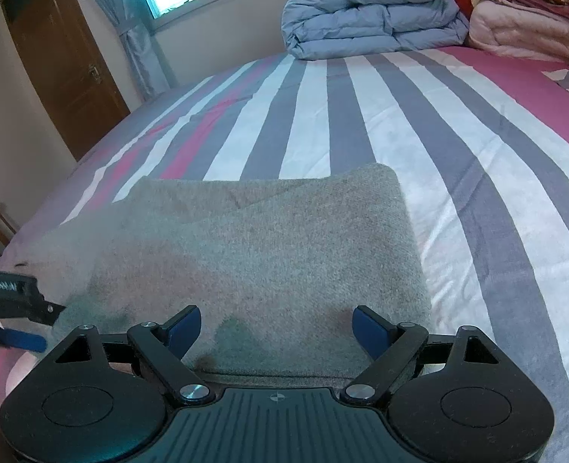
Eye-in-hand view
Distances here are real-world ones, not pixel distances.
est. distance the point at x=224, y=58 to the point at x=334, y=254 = 166 centimetres
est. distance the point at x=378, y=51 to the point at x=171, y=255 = 72 centimetres
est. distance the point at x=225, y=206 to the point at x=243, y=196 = 2 centimetres
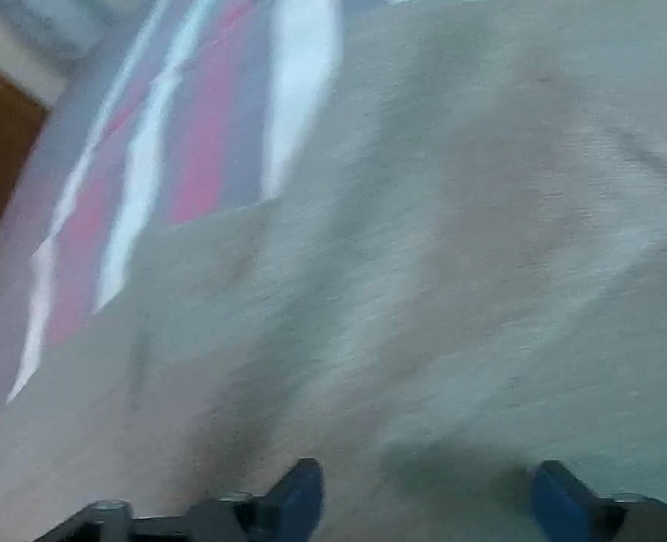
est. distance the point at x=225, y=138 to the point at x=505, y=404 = 34 centimetres
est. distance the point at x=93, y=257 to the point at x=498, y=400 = 47 centimetres
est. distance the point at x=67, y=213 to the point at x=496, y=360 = 64 centimetres
